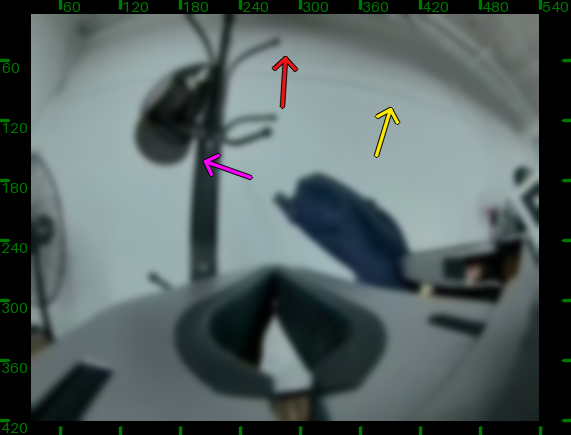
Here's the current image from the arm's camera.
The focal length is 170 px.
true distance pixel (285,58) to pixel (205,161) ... 1.266 m
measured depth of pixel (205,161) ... 0.323 m
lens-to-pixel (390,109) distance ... 1.101 m
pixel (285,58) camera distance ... 0.969 m
